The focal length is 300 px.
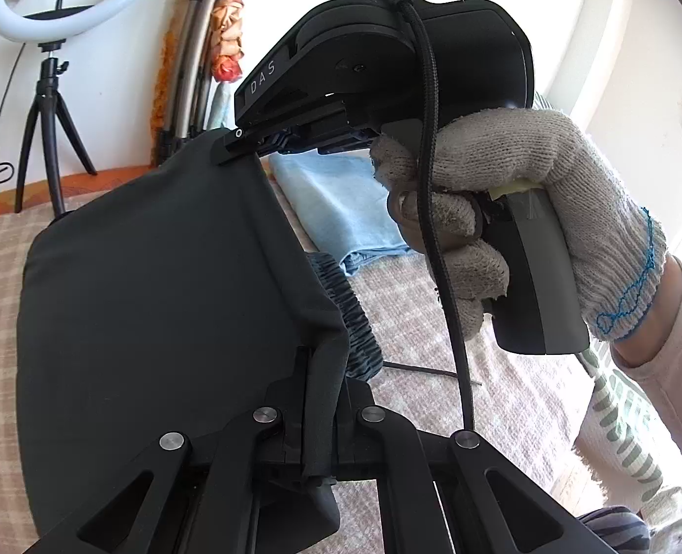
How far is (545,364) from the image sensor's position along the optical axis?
340mm

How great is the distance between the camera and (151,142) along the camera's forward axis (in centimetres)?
34.2

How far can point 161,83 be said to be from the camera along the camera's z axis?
280mm

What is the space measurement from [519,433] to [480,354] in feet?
0.344

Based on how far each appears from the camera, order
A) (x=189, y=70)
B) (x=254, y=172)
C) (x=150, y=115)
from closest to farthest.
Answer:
1. (x=254, y=172)
2. (x=189, y=70)
3. (x=150, y=115)

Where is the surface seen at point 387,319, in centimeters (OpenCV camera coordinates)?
(4.8, 4.3, 30.4)

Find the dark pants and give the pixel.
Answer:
(165, 295)

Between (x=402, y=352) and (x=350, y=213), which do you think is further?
(x=350, y=213)

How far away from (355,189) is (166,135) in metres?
0.274

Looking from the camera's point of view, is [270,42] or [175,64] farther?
[270,42]

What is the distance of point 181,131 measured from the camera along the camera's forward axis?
0.298 meters

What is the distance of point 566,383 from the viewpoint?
12.79 inches

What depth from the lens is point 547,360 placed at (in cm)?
34.9

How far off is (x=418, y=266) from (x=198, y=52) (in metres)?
0.389

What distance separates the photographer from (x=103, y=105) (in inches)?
10.19

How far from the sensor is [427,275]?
390 mm

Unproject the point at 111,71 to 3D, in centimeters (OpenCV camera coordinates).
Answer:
(-28.9, -26.9, 23.2)

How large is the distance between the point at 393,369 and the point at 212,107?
0.373m
